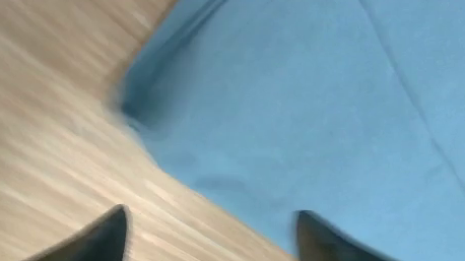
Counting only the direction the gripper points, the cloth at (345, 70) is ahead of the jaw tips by 10.9 centimetres.
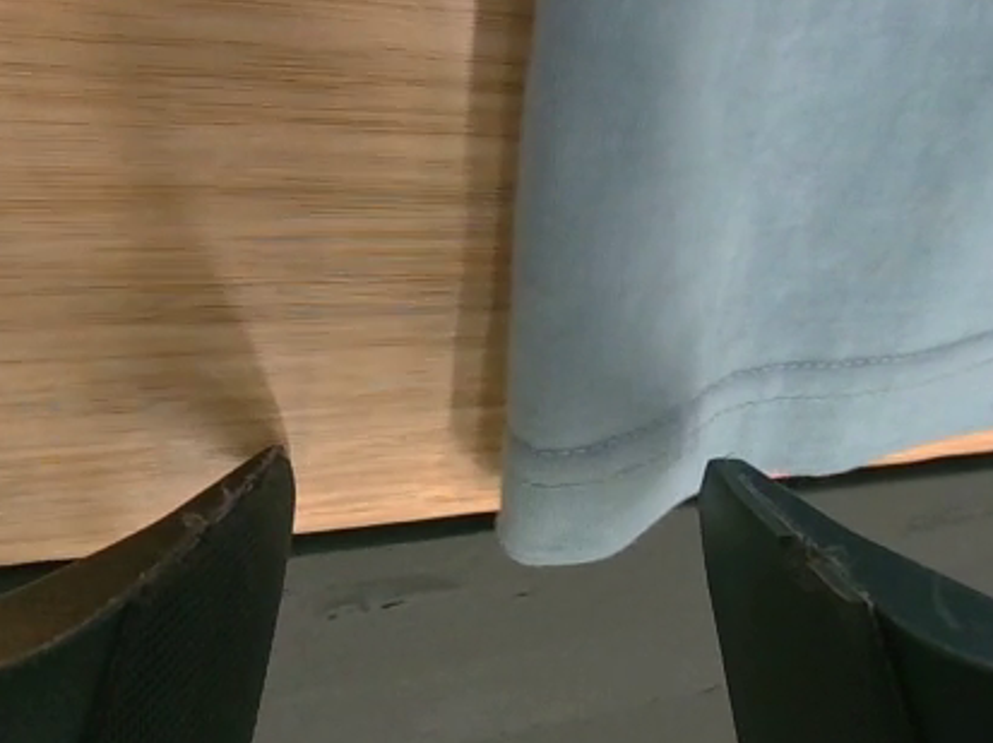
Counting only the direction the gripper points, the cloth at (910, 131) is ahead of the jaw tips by 3.8 centimetres.
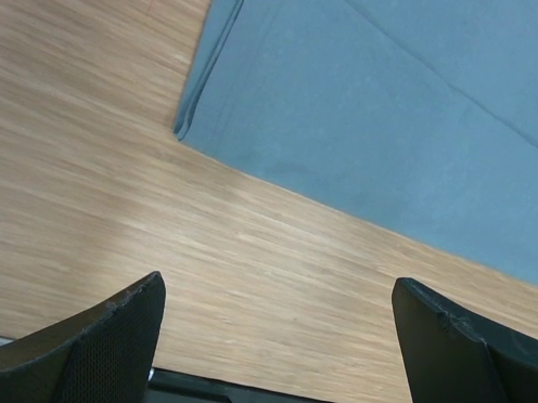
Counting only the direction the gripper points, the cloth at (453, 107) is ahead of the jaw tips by 21.6 centimetres.
